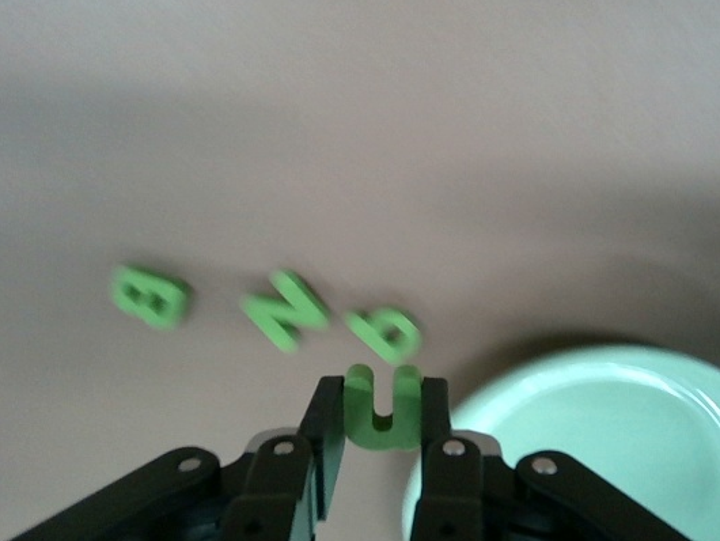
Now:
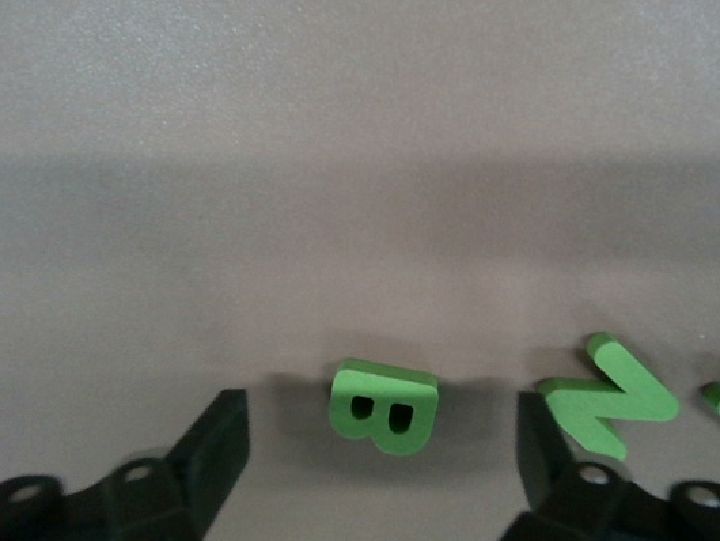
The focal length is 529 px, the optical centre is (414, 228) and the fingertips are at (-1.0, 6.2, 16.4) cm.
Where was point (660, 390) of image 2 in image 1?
[314, 309]
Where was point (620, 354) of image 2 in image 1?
[289, 283]
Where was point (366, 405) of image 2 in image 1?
[136, 293]
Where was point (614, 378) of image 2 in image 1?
[287, 298]
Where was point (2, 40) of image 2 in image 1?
out of view
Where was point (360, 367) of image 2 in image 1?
[135, 270]
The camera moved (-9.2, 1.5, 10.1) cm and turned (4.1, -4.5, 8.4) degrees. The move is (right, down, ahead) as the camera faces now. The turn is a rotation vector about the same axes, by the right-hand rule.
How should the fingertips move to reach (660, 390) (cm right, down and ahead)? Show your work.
Match in image 1: (314, 309)
Lens distortion: small
Without the rotation = (314, 309) rotated by (-4.1, 4.5, -8.4) degrees = (371, 358)
Shift in x = 371 − 660 = -289 px
Pixels from centre = 371 − 414 = -43 px
Depth = (focal length × move right − pixels from centre × move ahead) / shift = (529 × (-9.2) − (-43) × 10.1) / (-289) = (-4866.8 − (-434.3)) / (-289) = -4432.5 / (-289) = 15.3 cm
Right of the camera = (x − centre x) × depth / focal length = (660 − 414) × 15.3 / 529 = 7.1 cm
Down from the camera = (y − centre y) × depth / focal length = (390 − 228) × 15.3 / 529 = 4.7 cm
From the fingertips = (right, down, depth) − fingertips = (7.1, 4.7, 15.3) − (-1.0, 6.2, 16.4) = (8.1, -1.5, -1.1) cm
Would closing now pinch that exact spot? no
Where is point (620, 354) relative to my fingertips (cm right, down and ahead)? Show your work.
Match in image 1: (289, 283)
Lens distortion: small
Without the rotation = (289, 283) rotated by (-4.1, 4.5, -8.4) degrees = (343, 335)
Shift in x = 343 − 620 = -277 px
Pixels from centre = 343 − 414 = -71 px
Depth = (focal length × move right − pixels from centre × move ahead) / shift = (529 × (-9.2) − (-71) × 10.1) / (-277) = (-4866.8 − (-717.1)) / (-277) = -4149.7 / (-277) = 15.0 cm
Right of the camera = (x − centre x) × depth / focal length = (620 − 414) × 15.0 / 529 = 5.8 cm
Down from the camera = (y − centre y) × depth / focal length = (354 − 228) × 15.0 / 529 = 3.6 cm
From the fingertips = (right, down, depth) − fingertips = (5.8, 3.6, 15.0) − (-1.0, 6.2, 16.4) = (6.8, -2.6, -1.4) cm
Would closing now pinch that exact spot? no
